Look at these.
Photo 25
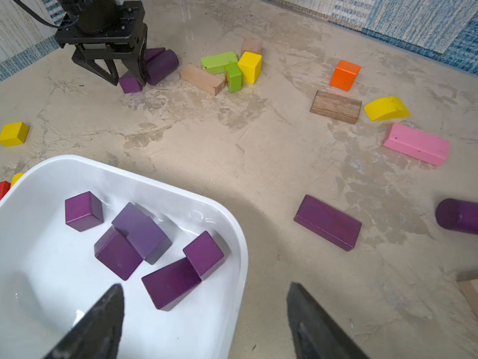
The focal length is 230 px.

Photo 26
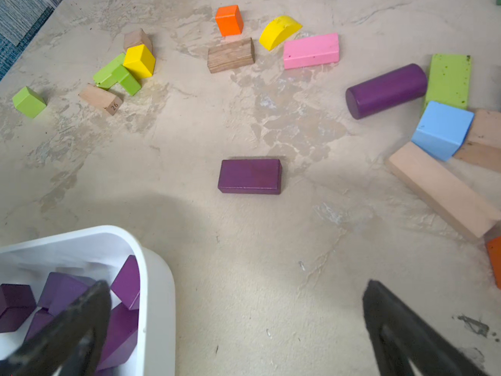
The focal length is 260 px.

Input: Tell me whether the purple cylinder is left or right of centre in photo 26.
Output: right
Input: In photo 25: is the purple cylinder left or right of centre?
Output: left
